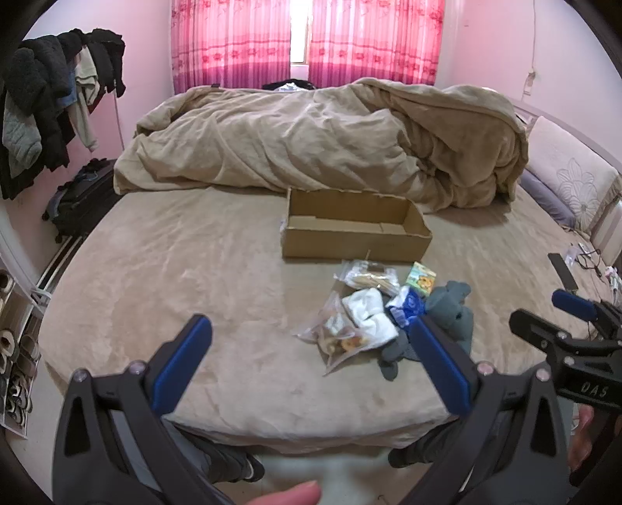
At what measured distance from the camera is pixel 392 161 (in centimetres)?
48.7

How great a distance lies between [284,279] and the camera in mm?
370

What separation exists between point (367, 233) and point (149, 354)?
37.1 cm

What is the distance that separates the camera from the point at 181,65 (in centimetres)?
182.4

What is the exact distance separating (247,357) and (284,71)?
278.9 cm

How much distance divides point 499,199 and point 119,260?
3.988 ft

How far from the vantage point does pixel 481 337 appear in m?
0.30

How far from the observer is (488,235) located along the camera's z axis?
0.52 meters

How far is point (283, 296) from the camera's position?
345 millimetres

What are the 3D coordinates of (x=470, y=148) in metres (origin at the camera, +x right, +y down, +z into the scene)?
(0.368, -0.233, 0.416)

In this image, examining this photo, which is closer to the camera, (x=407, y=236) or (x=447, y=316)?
(x=447, y=316)

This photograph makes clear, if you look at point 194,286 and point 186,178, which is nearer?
point 194,286

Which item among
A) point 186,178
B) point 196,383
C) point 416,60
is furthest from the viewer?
point 416,60

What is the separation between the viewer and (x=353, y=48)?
6.196ft

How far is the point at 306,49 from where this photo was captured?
1961 mm

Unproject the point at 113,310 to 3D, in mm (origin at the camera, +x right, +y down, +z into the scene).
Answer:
(-322, 97, 285)

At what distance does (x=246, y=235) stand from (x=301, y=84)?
3.473 feet
